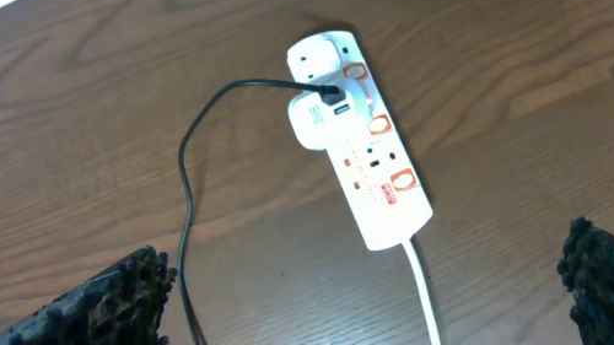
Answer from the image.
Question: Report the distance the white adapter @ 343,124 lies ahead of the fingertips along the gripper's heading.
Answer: 232 millimeters.

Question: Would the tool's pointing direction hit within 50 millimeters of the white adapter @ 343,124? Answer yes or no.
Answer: No.

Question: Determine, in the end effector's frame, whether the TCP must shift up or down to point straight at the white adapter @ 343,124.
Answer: Down.

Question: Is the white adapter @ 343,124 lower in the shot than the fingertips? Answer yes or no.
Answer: No.

